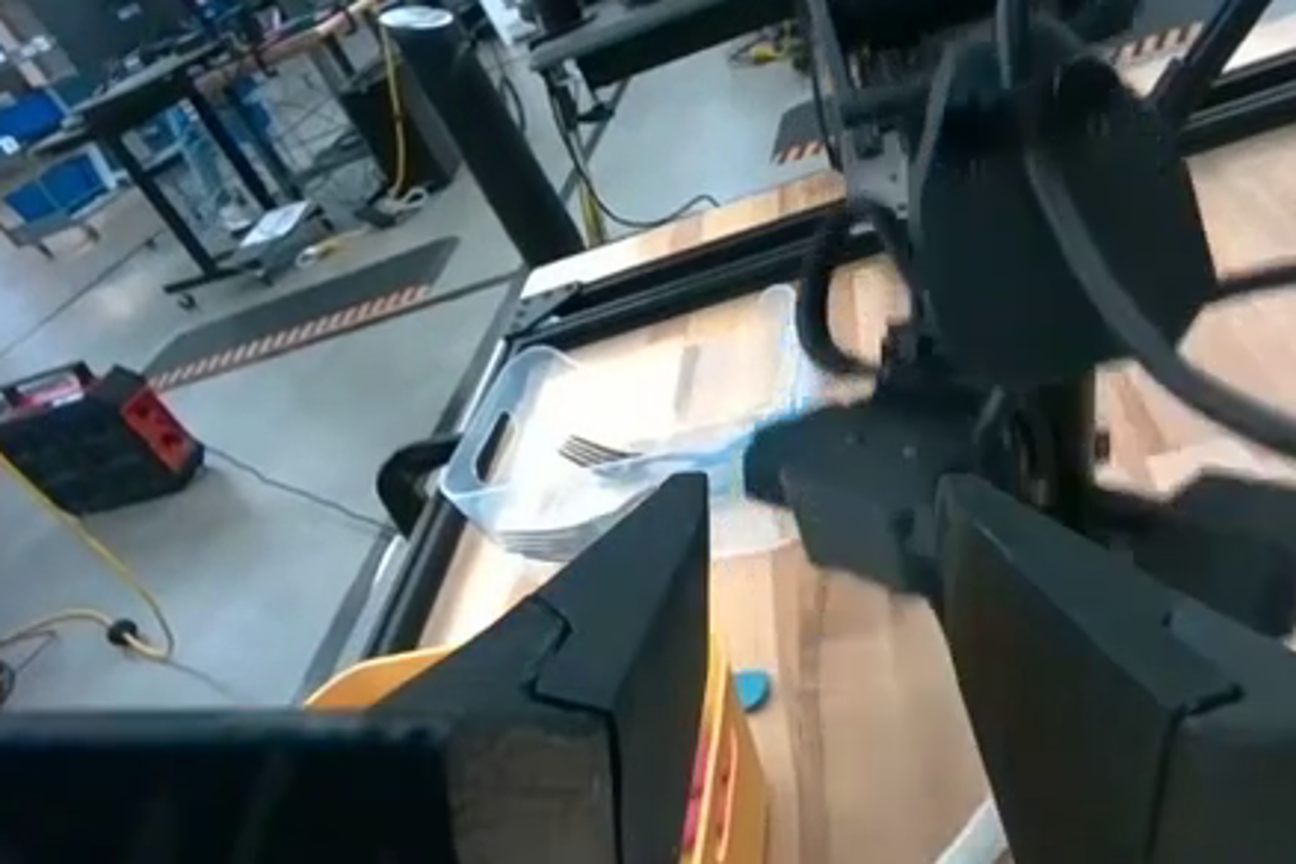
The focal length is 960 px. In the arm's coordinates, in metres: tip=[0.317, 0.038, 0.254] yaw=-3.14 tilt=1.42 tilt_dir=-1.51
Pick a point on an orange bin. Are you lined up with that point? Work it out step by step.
Orange bin: at (726, 779)
Going straight down, the gripper lands: below the image
Gap right in the image: about -0.095 m
Gap up in the image: about 0.126 m
Image right, in the arm's axes = (cos(yaw), sin(yaw)) = (cos(-3.14), sin(-3.14)) = (-1.000, -0.002)
Image up, in the arm's axes = (-sin(yaw), cos(yaw)) = (0.002, -1.000)
Move = gap right * image right + gap up * image up = -0.095 * (-1.000, -0.002) + 0.126 * (0.002, -1.000) = (0.095, -0.126) m
Target = tip + move = (0.317, 0.038) + (0.095, -0.126) = (0.412, -0.088) m
Length of the move = sqrt(0.095^2 + (-0.126)^2) = 0.158 m
Lined up (within 0.02 m)? 0.158 >= 0.02, so no
